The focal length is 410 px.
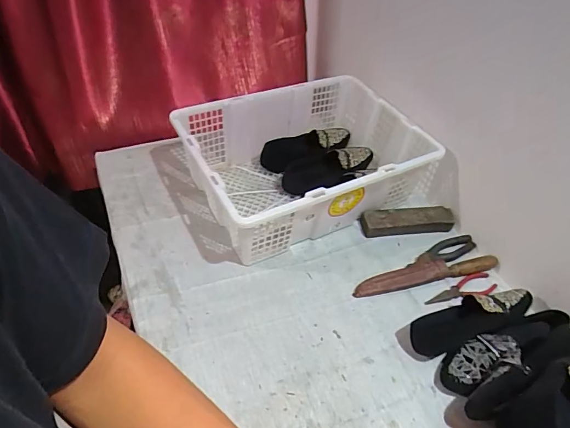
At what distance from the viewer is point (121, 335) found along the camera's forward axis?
33.5 centimetres

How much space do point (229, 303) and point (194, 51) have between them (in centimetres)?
71.6

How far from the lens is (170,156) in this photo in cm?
99.5

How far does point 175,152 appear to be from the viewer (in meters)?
0.995

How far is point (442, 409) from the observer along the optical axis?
2.063 ft

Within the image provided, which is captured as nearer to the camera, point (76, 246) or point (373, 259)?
point (76, 246)

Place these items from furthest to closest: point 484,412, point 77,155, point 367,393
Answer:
point 77,155, point 367,393, point 484,412

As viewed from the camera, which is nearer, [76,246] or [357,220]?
[76,246]

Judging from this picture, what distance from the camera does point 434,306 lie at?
0.753m

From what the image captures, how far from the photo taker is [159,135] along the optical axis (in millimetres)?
1064

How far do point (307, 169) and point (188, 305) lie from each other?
0.406 m

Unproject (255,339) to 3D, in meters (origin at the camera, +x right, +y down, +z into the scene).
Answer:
(-0.050, 0.212, 0.687)

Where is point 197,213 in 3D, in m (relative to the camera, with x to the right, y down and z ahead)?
(-0.189, -0.002, 0.873)

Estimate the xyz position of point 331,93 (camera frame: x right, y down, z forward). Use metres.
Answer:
(0.113, -0.290, 0.976)

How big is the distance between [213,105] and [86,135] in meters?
0.362

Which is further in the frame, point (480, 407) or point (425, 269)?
point (425, 269)

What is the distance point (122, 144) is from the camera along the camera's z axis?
3.339ft

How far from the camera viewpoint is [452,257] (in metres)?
0.835

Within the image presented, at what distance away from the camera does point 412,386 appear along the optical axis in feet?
2.115

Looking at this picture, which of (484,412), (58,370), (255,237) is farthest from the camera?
(255,237)

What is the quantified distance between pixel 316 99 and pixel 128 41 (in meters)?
0.519

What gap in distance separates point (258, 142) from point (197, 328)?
1.721 feet

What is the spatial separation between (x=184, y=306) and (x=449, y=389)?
0.454m
